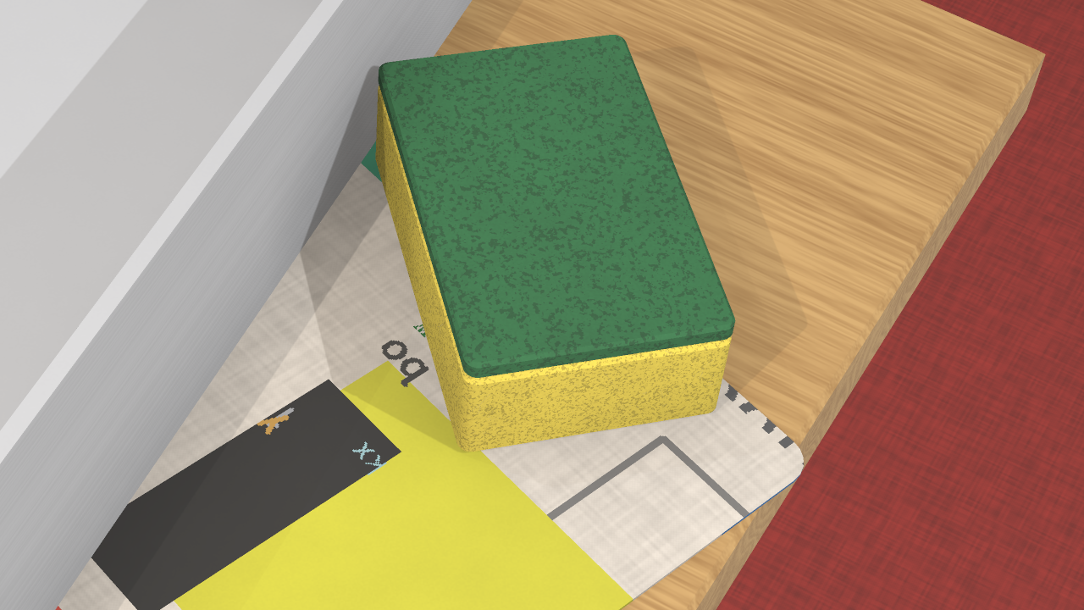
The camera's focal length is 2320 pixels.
* **the sponge at (549,242) depth estimate:** 61 cm
* **the point at (708,561) camera range:** 59 cm
* **the point at (174,146) depth from viewpoint:** 67 cm
* **Euclidean the sponge at (549,242)–the point at (499,72):** 6 cm
